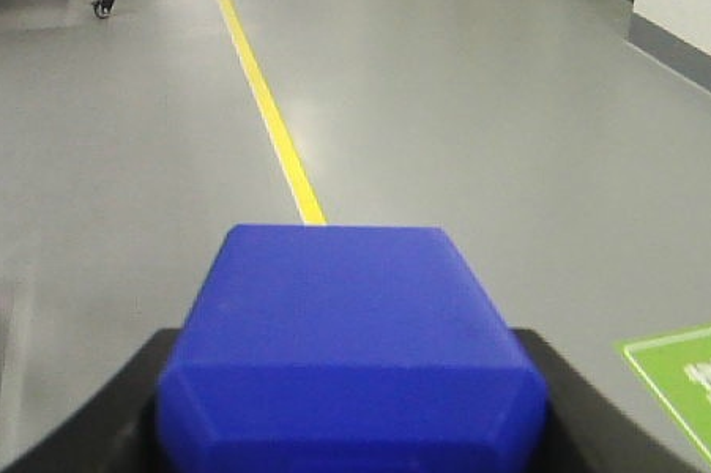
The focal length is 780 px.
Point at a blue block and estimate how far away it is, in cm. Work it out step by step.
Location: (349, 385)
Endpoints: (159, 417), (540, 378)
Size in pixels = sqrt((540 - 159)^2 + (417 - 378)^2) = 383 px
True size ≈ 4.4 cm
Depth = focal length * true size / size in pixels = 780 * 4.4 / 383 = 9.0 cm
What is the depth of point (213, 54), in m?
2.834
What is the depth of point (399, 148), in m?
2.221
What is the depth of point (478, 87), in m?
2.590
